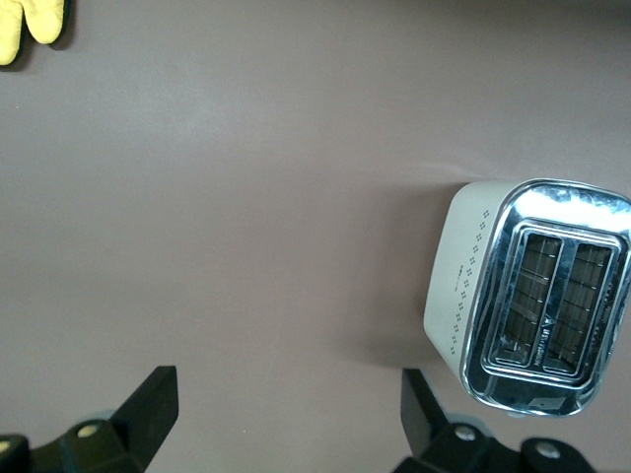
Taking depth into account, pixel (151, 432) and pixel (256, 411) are 51.2 cm apart.
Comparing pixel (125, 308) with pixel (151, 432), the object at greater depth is pixel (125, 308).
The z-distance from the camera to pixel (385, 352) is 57.9 cm.
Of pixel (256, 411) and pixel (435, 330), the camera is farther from pixel (256, 411).
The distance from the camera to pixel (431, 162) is 54.2 cm.
